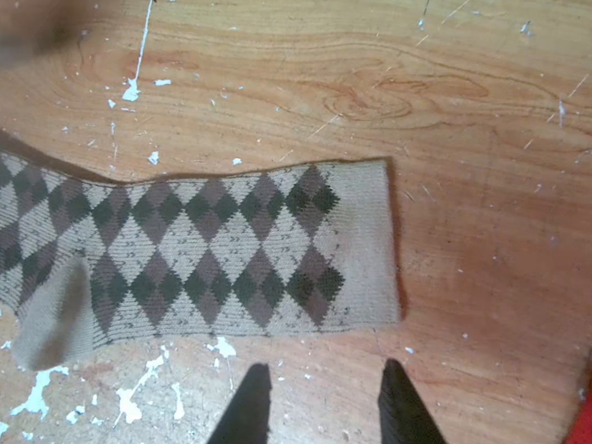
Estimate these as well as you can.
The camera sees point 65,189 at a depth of 9.1 inches.
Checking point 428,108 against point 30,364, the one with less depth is point 428,108.
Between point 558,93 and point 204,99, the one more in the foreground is point 558,93.
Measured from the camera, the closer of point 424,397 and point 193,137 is point 424,397.
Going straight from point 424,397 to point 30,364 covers 7.9 inches.
